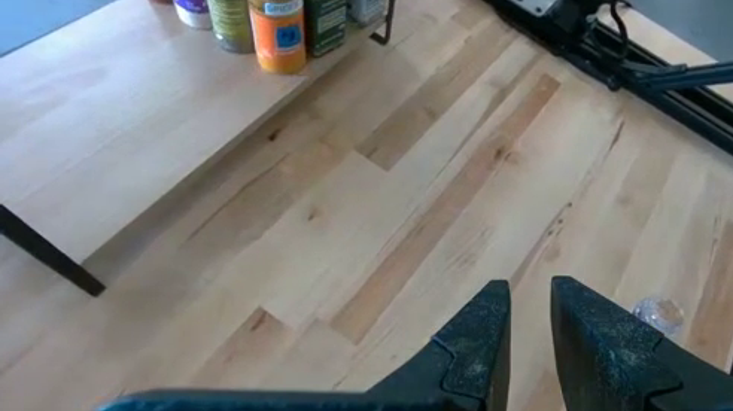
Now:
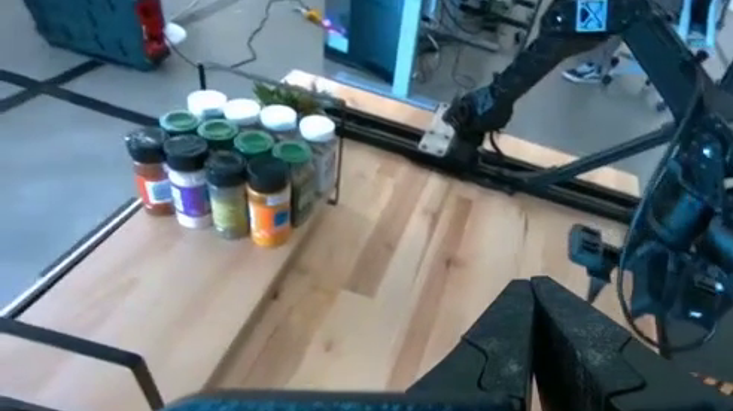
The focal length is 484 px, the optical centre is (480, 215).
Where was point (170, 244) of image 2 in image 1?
[160, 40]
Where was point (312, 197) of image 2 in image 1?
[342, 22]
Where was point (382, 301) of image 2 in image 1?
[397, 178]
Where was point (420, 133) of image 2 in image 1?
out of view
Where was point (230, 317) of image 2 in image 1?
[196, 147]
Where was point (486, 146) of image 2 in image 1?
[604, 20]
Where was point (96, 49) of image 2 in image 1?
out of view
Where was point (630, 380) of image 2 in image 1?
on the gripper
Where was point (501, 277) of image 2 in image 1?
[557, 192]
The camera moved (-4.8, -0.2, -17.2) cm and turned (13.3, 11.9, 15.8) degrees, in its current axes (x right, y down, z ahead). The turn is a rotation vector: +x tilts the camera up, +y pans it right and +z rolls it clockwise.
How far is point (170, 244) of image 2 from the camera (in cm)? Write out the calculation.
In image 1: (160, 40)
Lens distortion: small
Without the rotation = (160, 40) rotated by (-13.3, -11.9, -15.8) degrees = (-20, 258)
Shift in x = -20 - 170 = -190 px
Pixels from centre = -20 - 480 = -500 px
Depth = (focal length * move right - pixels from centre * move ahead) / shift = (484 * (-4.8) - (-500) * (-17.2)) / (-190) = (-2323.2 - 8600) / (-190) = -10923.2 / (-190) = 57.5 cm
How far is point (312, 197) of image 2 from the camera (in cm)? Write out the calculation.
In image 1: (342, 22)
Lens distortion: small
Without the rotation = (342, 22) rotated by (-13.3, -11.9, -15.8) degrees = (202, 190)
Shift in x = 202 - 312 = -110 px
Pixels from centre = 202 - 480 = -278 px
Depth = (focal length * move right - pixels from centre * move ahead) / shift = (484 * (-4.8) - (-278) * (-17.2)) / (-110) = (-2323.2 - 4781.6) / (-110) = -7104.8 / (-110) = 64.6 cm
